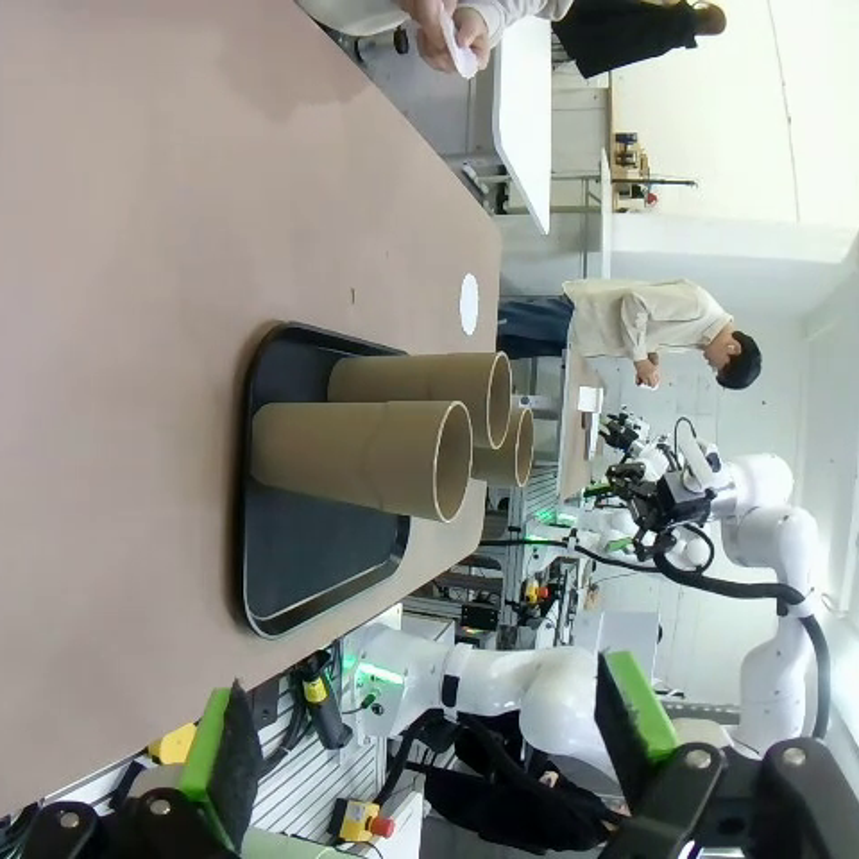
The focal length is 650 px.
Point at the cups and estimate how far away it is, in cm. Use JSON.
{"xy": [371, 469], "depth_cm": 43.7}
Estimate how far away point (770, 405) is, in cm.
410.5
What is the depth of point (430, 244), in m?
0.821
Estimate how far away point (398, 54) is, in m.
1.547
